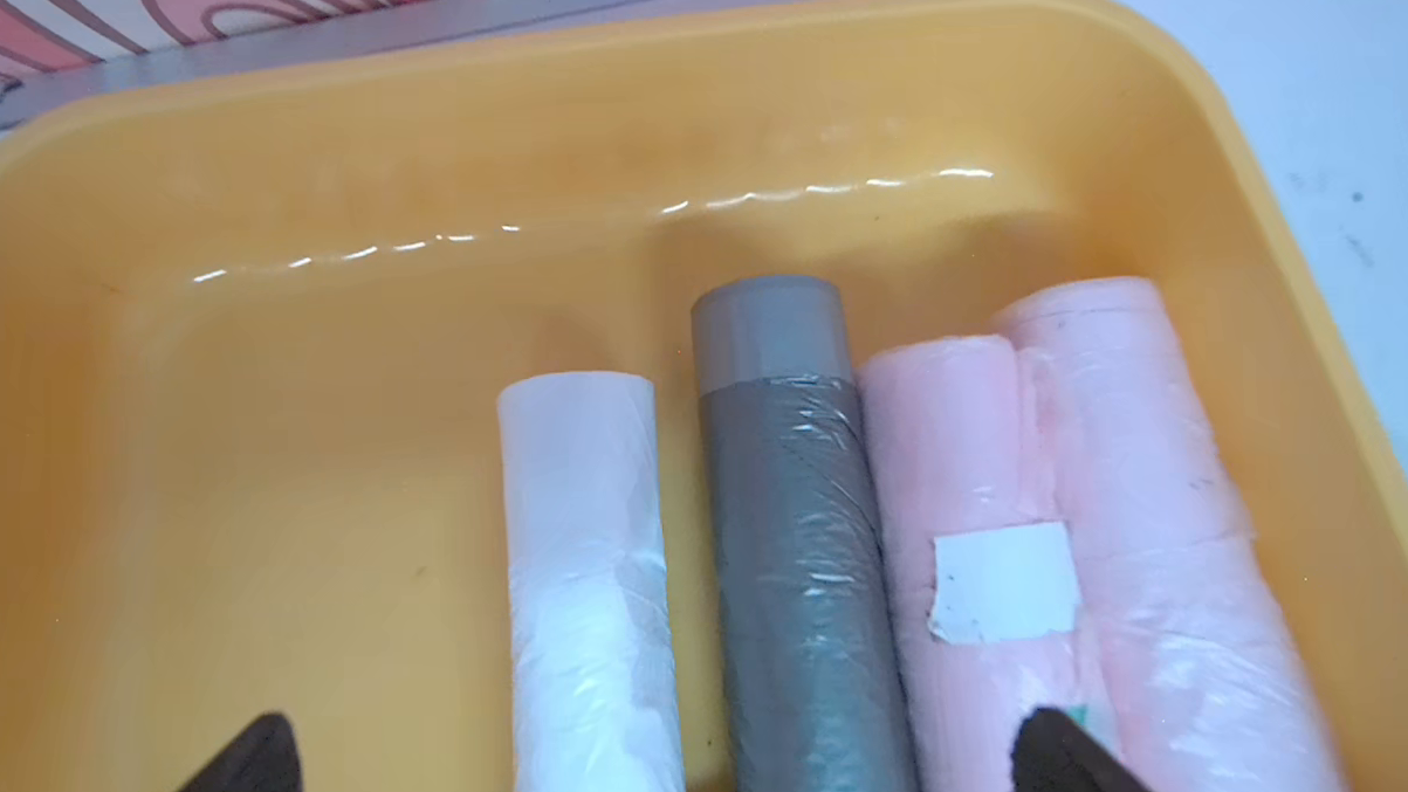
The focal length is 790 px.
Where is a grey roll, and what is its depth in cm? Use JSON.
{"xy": [810, 604], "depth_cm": 20.1}
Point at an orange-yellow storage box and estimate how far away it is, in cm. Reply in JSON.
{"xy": [615, 42], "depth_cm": 21.9}
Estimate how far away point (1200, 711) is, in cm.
18.7
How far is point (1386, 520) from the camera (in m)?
0.182
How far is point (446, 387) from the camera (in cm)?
25.5
